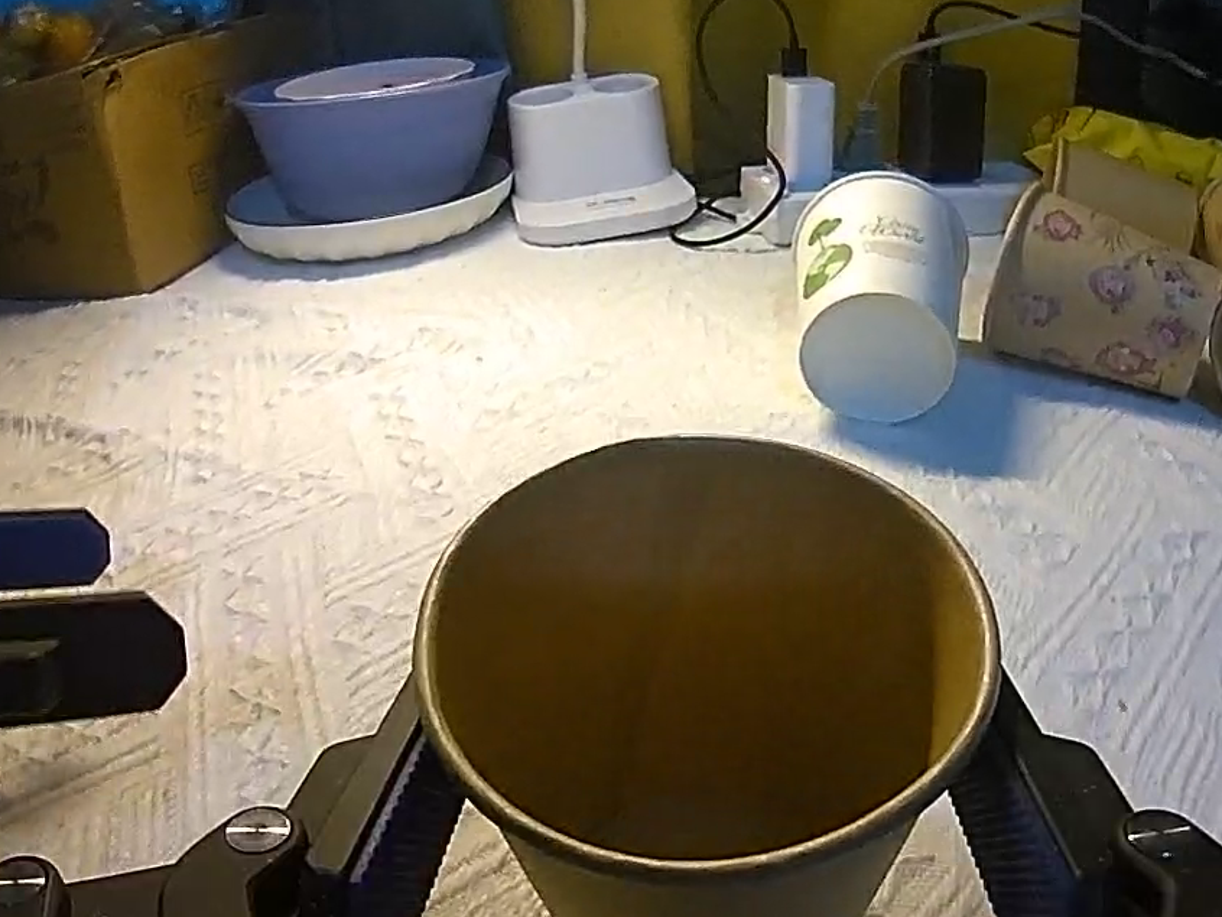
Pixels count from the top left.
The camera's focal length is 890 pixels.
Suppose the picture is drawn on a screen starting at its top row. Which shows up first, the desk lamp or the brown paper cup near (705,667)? the desk lamp
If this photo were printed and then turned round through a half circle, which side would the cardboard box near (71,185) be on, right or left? right
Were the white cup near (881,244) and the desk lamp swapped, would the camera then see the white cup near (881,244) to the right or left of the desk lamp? left
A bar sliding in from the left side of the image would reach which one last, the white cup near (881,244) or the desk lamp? the white cup
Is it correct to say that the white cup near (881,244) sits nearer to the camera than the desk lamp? yes
